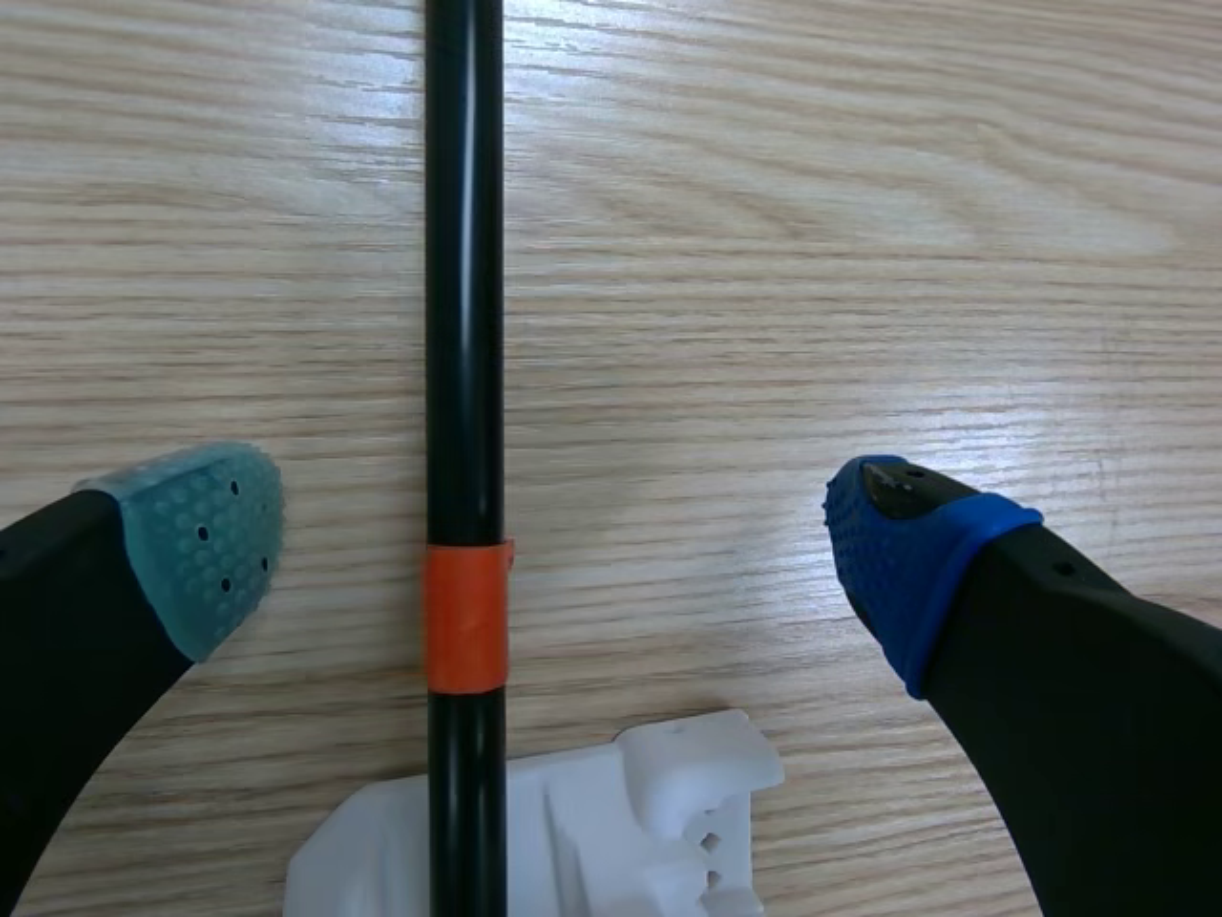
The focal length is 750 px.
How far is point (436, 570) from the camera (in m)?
0.114
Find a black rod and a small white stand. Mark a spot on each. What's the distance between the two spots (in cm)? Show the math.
Black rod: at (463, 289), depth ≈ 11.5 cm
Small white stand: at (631, 820), depth ≈ 13.2 cm
Gap in the image plane ≈ 9.4 cm
Depth gap = 13.2 − 11.5 = 1.7 cm
Straight-line distance = √(gap in the image plane² + depth gap²) = √(9.4² + 1.7²) = 9.6 cm
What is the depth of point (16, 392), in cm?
11.5
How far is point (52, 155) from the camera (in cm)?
11.3
